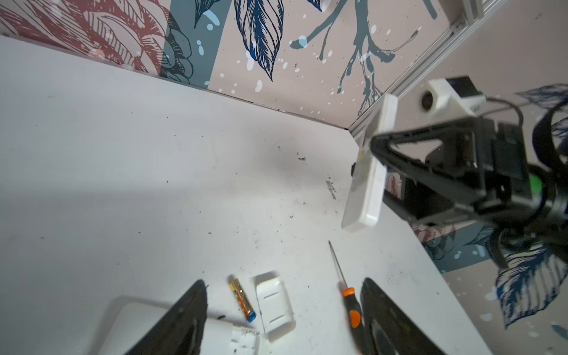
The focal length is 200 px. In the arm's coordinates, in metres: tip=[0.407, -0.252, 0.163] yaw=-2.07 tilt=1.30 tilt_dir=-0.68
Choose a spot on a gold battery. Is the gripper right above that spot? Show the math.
Gold battery: pixel (242, 299)
Where the gripper would land: (191, 336)
Offset right in the image ≈ 0.043 m
Offset up in the image ≈ 0.032 m
Image right, in the arm's axes = (cos(yaw), sin(yaw)) = (cos(-2.07), sin(-2.07)) = (-0.479, -0.878)
Image up, in the arm's axes = (-sin(yaw), cos(yaw)) = (0.878, -0.479)
Move = offset right × image right + offset up × image up = 0.043 × (-0.479, -0.878) + 0.032 × (0.878, -0.479) = (0.007, -0.053) m
Goal = tip + move = (0.407, -0.252) + (0.007, -0.053) = (0.414, -0.305) m
Distance to move = √(0.007² + (-0.053)²) = 0.053 m
Lined up (within 0.02 m)? 0.053 ≥ 0.02, so no
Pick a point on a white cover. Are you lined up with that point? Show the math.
White cover: pixel (274, 304)
Where the gripper would land: (191, 336)
Offset right in the image ≈ 0.086 m
Offset up in the image ≈ 0.033 m
Image right, in the arm's axes = (cos(yaw), sin(yaw)) = (cos(-2.07), sin(-2.07)) = (-0.479, -0.878)
Image up, in the arm's axes = (-sin(yaw), cos(yaw)) = (0.878, -0.479)
Move = offset right × image right + offset up × image up = 0.086 × (-0.479, -0.878) + 0.033 × (0.878, -0.479) = (-0.012, -0.091) m
Goal = tip + move = (0.407, -0.252) + (-0.012, -0.091) = (0.395, -0.343) m
Distance to move = √((-0.012)² + (-0.091)²) = 0.092 m
Lined up (within 0.02 m)? 0.092 ≥ 0.02, so no
